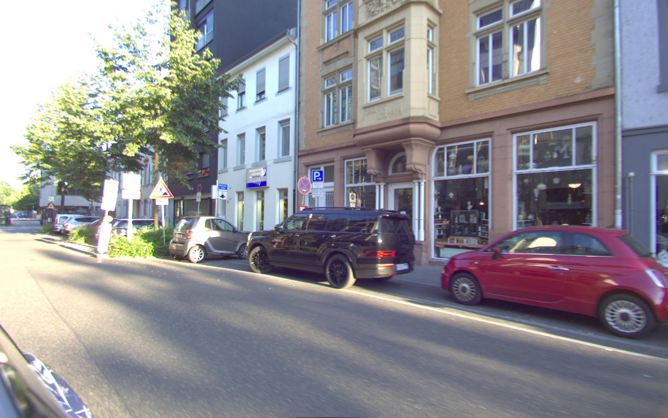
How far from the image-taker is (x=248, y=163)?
19867 millimetres

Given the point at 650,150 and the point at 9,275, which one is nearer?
the point at 650,150

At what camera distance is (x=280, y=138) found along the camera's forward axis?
18050 mm

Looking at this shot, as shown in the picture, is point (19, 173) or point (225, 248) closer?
point (225, 248)

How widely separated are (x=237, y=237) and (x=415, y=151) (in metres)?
6.82

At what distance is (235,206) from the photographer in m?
21.0

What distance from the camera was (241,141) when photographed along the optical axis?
2124 cm

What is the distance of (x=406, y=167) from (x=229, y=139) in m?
13.2

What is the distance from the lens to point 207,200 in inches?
1009

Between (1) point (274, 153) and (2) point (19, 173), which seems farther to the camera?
(2) point (19, 173)

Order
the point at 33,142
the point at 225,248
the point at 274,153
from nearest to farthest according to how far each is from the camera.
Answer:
1. the point at 225,248
2. the point at 274,153
3. the point at 33,142

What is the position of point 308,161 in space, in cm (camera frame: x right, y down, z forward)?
(-93, -207, 1603)

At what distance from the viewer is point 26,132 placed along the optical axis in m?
29.3

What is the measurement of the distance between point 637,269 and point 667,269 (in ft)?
1.13

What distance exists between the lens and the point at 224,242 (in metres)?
12.2

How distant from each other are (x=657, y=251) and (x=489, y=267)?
2.20 metres

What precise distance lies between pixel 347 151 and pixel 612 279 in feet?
34.3

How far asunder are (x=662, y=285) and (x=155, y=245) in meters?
14.7

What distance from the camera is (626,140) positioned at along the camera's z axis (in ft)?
26.0

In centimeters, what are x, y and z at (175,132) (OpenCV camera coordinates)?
(-670, -319, 1512)

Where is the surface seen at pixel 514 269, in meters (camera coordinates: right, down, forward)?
(3.05, 0.99, 5.70)

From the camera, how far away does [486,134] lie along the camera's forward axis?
1026cm

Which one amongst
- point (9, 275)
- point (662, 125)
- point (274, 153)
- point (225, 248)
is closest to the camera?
point (662, 125)
